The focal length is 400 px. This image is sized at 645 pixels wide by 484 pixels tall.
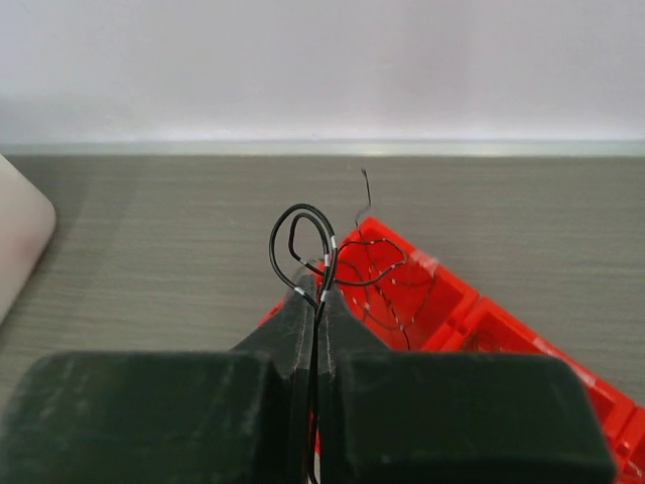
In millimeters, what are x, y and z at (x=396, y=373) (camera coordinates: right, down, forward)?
(6, 11, 34)

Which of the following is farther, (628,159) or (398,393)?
(628,159)

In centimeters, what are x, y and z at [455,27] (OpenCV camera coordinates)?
(12.9, -21.1, 38.5)

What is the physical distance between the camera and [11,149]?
61.5cm

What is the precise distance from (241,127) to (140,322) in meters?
0.281

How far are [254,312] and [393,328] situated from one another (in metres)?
0.146

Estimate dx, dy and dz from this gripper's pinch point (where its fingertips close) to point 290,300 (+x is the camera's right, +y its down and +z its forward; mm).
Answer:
(-7, 0, -30)

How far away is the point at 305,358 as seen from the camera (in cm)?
8.0

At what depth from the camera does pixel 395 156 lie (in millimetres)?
496

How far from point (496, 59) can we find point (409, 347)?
309 millimetres

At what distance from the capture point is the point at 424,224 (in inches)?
17.43

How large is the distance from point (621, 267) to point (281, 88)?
41.5 cm

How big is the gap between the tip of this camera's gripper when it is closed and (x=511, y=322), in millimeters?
217

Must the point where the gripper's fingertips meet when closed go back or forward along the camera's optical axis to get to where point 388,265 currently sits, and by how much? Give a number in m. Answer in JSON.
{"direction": "forward", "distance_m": 0.226}

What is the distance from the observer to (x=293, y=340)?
88 mm

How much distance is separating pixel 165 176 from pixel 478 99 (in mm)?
408

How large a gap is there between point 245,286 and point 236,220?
0.298ft

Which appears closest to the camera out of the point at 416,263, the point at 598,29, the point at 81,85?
the point at 416,263

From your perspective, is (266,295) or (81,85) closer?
(266,295)

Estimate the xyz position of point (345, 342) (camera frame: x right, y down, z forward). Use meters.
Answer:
(0.005, 0.022, 0.087)

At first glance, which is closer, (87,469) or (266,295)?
(87,469)

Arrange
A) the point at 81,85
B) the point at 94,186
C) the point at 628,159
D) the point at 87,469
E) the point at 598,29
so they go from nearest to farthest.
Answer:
the point at 87,469, the point at 598,29, the point at 628,159, the point at 81,85, the point at 94,186

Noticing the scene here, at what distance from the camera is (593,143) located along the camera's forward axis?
1.540ft

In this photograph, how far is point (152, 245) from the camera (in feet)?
1.577

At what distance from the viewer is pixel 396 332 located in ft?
1.267

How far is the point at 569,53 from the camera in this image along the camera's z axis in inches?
15.47

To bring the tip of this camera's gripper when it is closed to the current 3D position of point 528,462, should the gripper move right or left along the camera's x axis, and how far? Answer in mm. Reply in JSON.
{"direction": "right", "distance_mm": 18}
